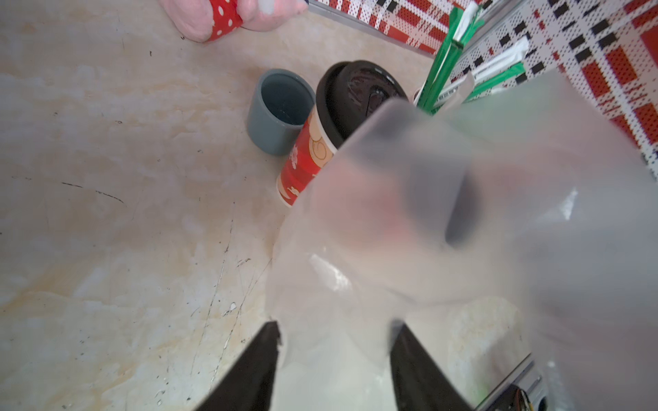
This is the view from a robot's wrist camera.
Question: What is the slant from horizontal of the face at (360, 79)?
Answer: About 2 deg.

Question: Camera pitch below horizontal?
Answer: About 57 deg.

